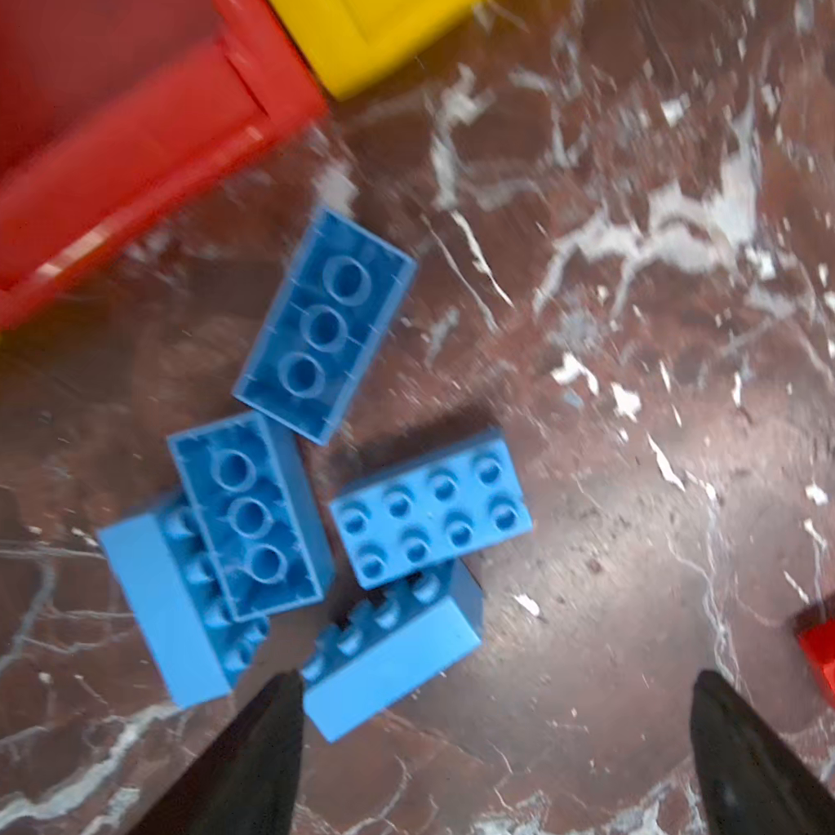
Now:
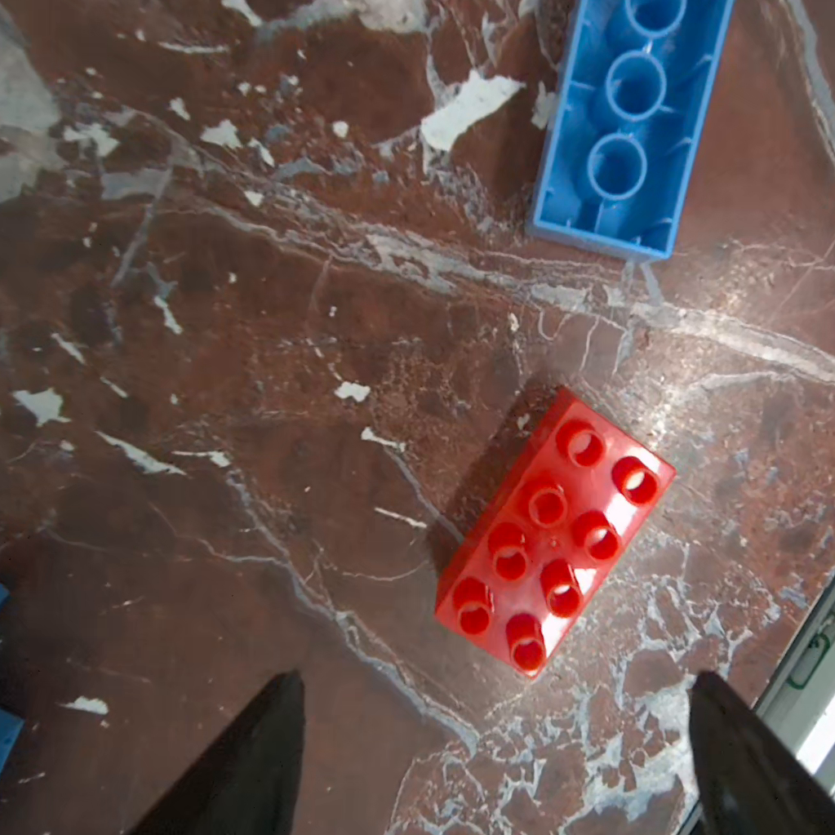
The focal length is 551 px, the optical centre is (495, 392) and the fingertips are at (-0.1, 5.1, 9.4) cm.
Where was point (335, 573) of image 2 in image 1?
[735, 601]
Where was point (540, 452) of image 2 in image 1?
out of view
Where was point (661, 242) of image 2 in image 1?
out of view
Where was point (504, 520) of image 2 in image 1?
out of view
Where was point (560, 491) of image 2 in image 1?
out of view
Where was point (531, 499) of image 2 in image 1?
out of view
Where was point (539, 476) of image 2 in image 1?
out of view
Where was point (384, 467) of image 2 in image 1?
[805, 550]
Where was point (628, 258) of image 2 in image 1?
out of view
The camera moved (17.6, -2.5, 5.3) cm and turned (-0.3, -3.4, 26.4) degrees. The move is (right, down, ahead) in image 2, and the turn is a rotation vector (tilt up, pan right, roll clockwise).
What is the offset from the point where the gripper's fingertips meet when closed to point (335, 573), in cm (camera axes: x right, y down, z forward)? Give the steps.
Match in image 1: (735, 601)
Lens distortion: small
Corrected for the turn = (735, 601) rotated by (0.3, 3.4, -26.4) degrees = (844, 465)
Disparity in x = 844 - 335 = 509 px
Pixels from centre = 844 - 495 = 349 px
Depth = (focal length * move right - pixels from centre * move ahead) / disparity = (551 * 17.6 - 349 * 5.3) / 509 = (9697.6 - 1849.7) / 509 = 7847.9 / 509 = 15.4 cm
Right of the camera ≈ -4.5 cm
Down from the camera ≈ 4.7 cm
Offset = (right, down, depth) - fingertips = (-4.5, 4.7, 15.4) - (-0.1, 5.1, 9.4) = (-4.4, -0.4, 6.0) cm
Would the fingertips close on that exact spot? no
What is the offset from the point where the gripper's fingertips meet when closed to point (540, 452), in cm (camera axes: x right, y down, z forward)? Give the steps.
Match in image 1: out of view, so can't triangulate
Depth ≈ 13.5 cm
Right of the camera = (x - centre x) * depth / focal length = (540 - 495) * 13.5 / 551 = 1.1 cm
Down from the camera = (y - centre y) * depth / focal length = (452 - 392) * 13.5 / 551 = 1.5 cm
Offset = (right, down, depth) - fingertips = (1.1, 1.5, 13.5) - (-0.1, 5.1, 9.4) = (1.2, -3.6, 4.1) cm
Would the fingertips close on that exact spot? no
